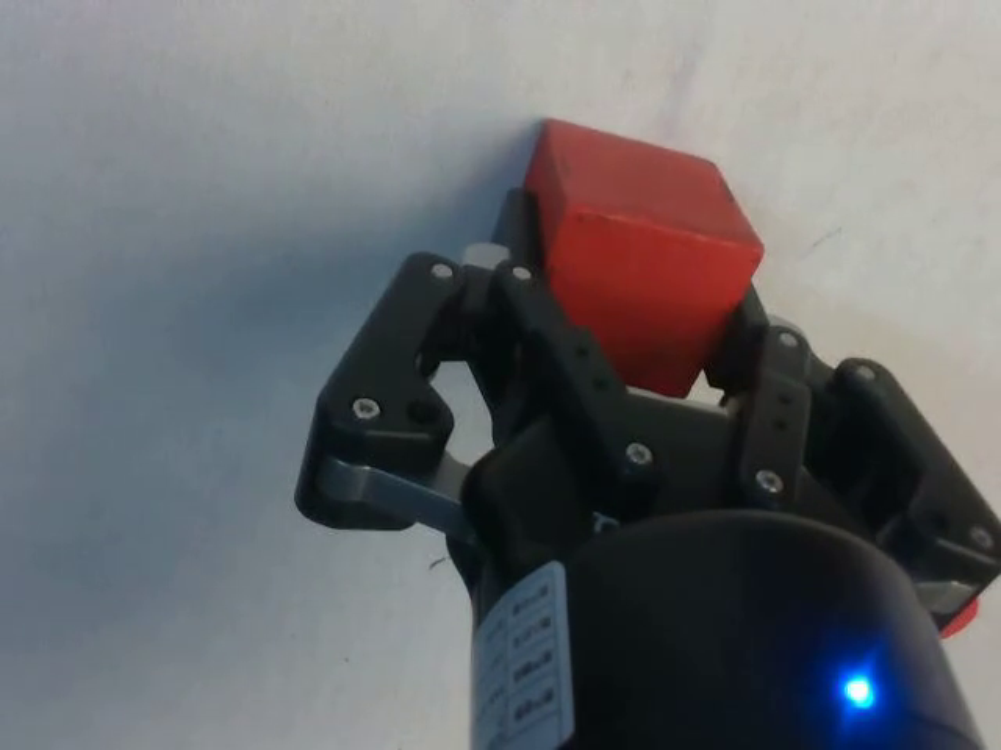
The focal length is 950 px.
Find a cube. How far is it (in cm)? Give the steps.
Pixel: (642, 266)
Edge pixels: (540, 234), (745, 295)
Apparent size = sqrt((745 - 540)^2 + (295 - 234)^2) = 214 px
Actual size ≈ 5.0 cm
Depth = focal length * actual size / apparent size = 950 * 5.0 / 214 = 22.2 cm
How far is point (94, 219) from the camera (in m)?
0.263
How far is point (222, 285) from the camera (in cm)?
27.9
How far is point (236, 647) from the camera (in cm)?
38.3
